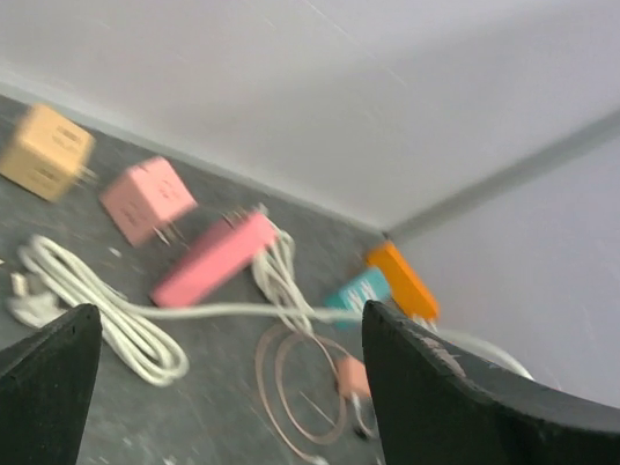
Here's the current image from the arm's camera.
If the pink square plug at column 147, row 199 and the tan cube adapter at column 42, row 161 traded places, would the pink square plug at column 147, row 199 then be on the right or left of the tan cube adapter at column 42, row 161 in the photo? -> Left
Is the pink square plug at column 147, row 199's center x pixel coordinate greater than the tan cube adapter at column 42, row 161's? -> Yes
